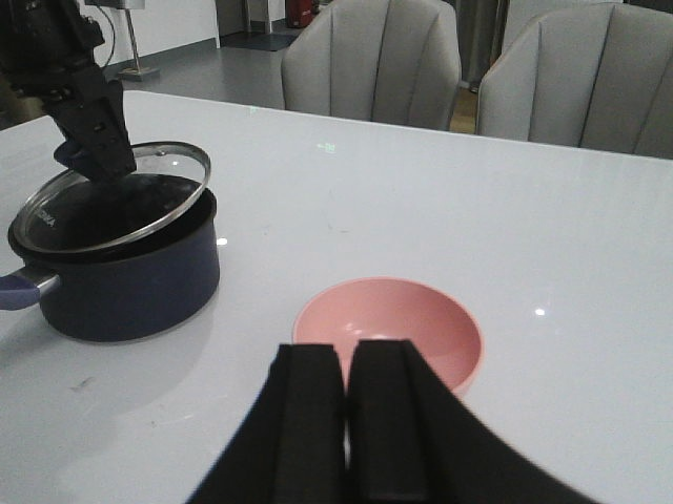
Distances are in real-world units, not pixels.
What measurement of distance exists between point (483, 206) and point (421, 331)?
29.3 cm

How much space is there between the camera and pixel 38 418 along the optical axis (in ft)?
1.226

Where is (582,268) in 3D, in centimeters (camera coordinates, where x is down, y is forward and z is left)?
(2.9, 54.0, -25.8)

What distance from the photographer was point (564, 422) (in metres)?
0.372

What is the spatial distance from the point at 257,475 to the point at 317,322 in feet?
1.046

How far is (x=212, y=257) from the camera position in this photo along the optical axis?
0.469 meters

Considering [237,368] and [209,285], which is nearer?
[237,368]

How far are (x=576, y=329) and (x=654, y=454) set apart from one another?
0.417 feet

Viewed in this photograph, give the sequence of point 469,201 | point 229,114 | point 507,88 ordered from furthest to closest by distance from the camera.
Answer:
1. point 507,88
2. point 229,114
3. point 469,201

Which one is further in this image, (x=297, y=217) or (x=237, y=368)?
(x=297, y=217)

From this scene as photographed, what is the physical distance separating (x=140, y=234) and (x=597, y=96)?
3.630 feet

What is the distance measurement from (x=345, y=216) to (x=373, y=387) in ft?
1.789

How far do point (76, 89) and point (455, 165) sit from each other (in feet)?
1.799

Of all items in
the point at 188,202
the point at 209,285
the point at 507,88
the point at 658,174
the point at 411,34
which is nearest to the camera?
the point at 188,202

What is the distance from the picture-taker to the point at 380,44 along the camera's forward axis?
1367mm

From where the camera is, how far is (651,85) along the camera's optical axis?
3.587ft

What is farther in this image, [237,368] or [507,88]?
[507,88]

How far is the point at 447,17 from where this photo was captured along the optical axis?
1.267m

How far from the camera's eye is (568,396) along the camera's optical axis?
0.392 metres

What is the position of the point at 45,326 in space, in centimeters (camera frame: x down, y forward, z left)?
(7.6, 46.0, 25.3)

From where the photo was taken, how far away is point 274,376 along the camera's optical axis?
0.315 ft

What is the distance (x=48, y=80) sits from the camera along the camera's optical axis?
355mm

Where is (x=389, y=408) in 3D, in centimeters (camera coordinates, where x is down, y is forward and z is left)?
(2.9, 8.8, -1.0)
